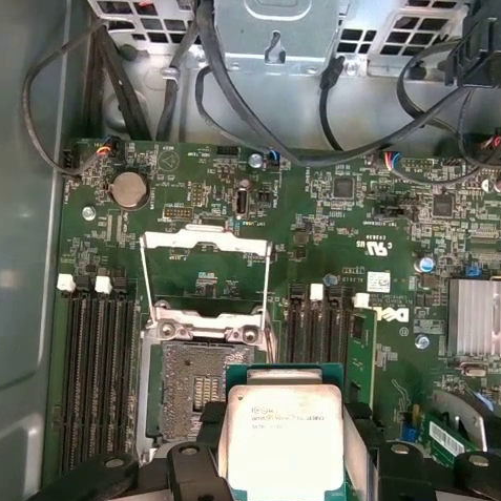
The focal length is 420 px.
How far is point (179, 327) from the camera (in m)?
0.229
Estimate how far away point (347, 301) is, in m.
0.230
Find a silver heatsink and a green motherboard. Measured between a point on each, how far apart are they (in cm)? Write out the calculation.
Silver heatsink: at (491, 312), depth ≈ 22.6 cm
Green motherboard: at (374, 242), depth ≈ 24.0 cm
Offset in the image plane ≈ 7.2 cm
Depth offset = 24.0 - 22.6 = 1.4 cm
Distance = sqrt(offset in the image plane^2 + depth offset^2) = sqrt(7.2^2 + 1.4^2) = 7.3 cm
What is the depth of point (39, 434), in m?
0.232
